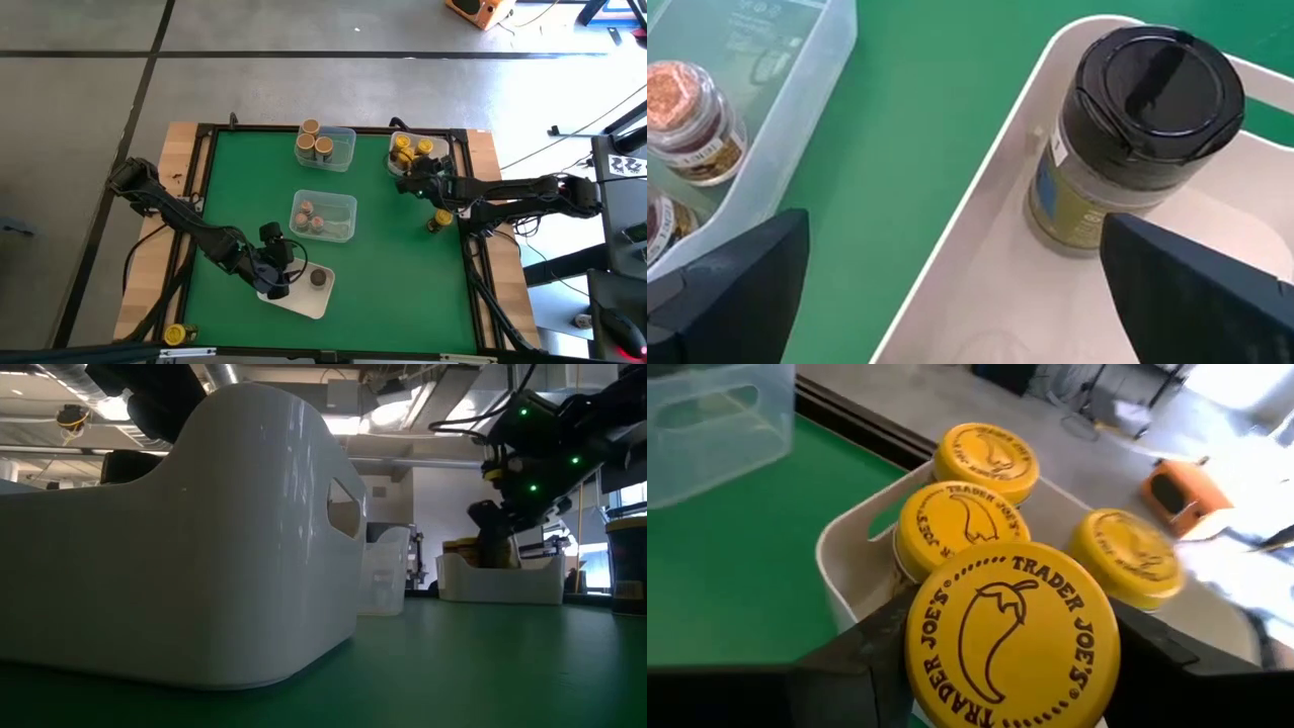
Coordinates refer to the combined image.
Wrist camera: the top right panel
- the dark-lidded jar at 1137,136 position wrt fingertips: 5 cm right / 1 cm up / 3 cm forward
